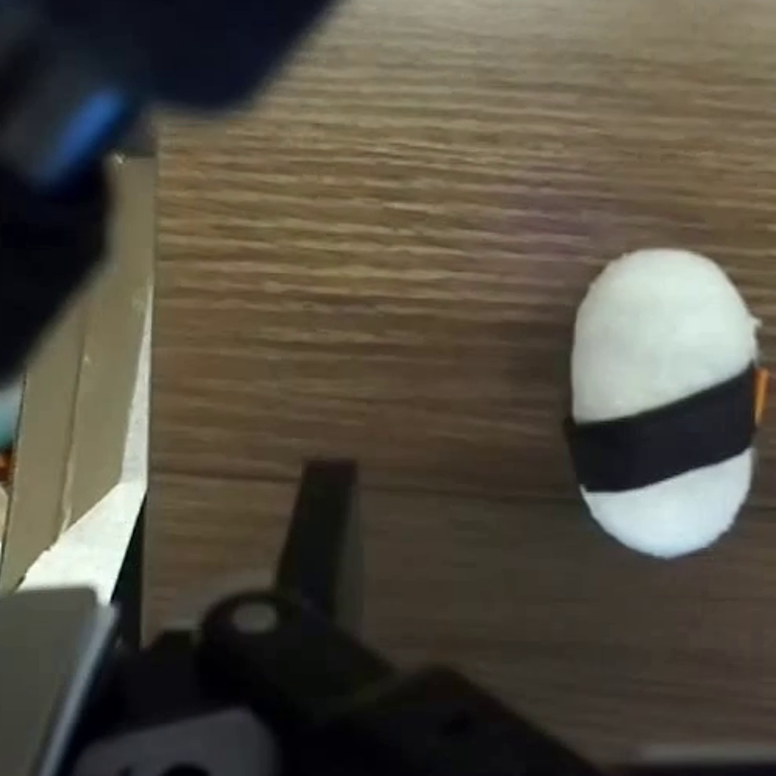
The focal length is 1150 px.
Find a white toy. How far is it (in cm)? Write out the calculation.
Location: (665, 370)
Endpoints: (658, 558), (674, 249)
Size in pixels = √((674 - 658)² + (558 - 249)²) = 309 px
Physical size ≈ 5.7 cm
Depth = focal length × physical size / size in pixels = 1150 × 5.7 / 309 = 21.2 cm
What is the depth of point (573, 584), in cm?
23.5
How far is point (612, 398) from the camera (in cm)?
19.9
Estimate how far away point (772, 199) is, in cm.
22.0
